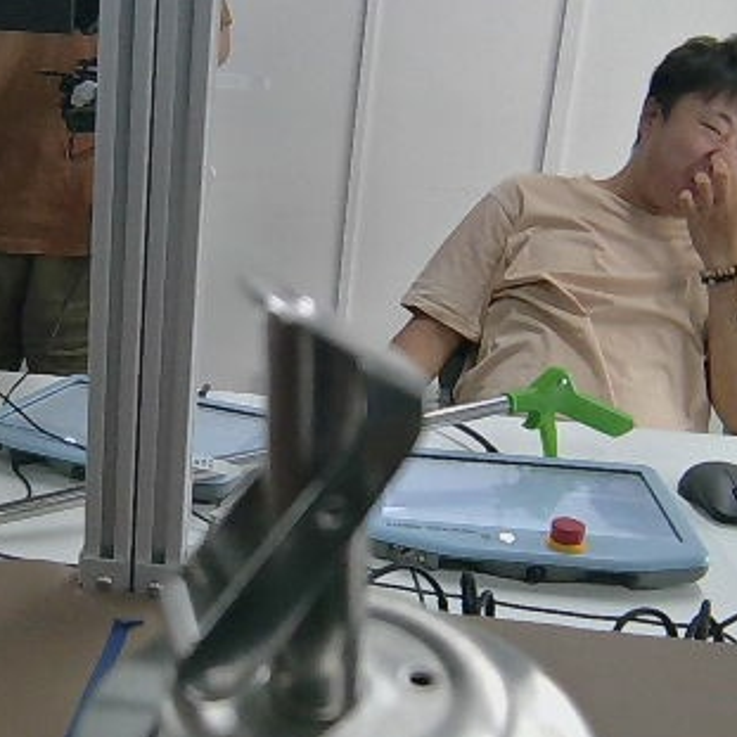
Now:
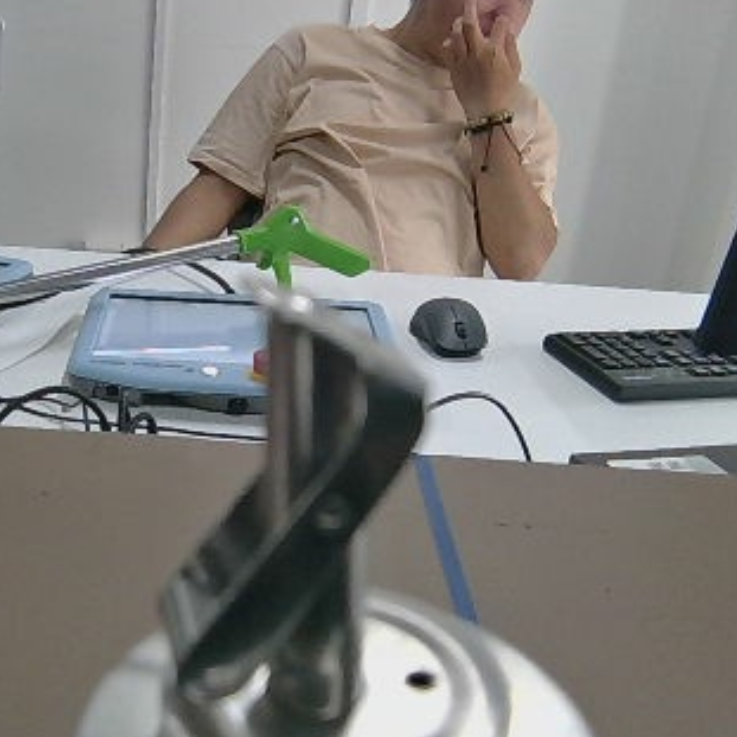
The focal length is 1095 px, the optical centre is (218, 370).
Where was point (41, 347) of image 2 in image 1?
hidden
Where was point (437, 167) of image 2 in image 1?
[663, 316]
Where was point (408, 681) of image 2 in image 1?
moved
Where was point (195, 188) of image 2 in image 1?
[410, 331]
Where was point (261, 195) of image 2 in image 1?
[477, 339]
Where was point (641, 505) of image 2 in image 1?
out of view
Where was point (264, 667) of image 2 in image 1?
moved
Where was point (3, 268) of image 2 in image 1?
hidden
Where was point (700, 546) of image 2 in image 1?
out of view
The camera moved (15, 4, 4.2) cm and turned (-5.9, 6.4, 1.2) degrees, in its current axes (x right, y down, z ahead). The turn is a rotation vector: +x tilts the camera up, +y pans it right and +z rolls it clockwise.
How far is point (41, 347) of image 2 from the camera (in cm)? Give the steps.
Same point in image 1: hidden, so can't triangulate
Depth by eye ≈ 103.4 cm
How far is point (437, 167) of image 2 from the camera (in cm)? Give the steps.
Same point in image 1: (663, 316)
Lens distortion: small
Corrected for the turn = (663, 316) rotated by (5.9, -6.4, -1.2) degrees = (528, 198)
Shift in x = 528 - 437 = 91 px
Pixels from centre = 528 - 218 = 310 px
Depth = (focal length * move right - pixels from centre * move ahead) / shift = (1095 * 15 - 310 * 4.2) / 91 = (16425 - 1302) / 91 = 15123 / 91 = 166.2 cm
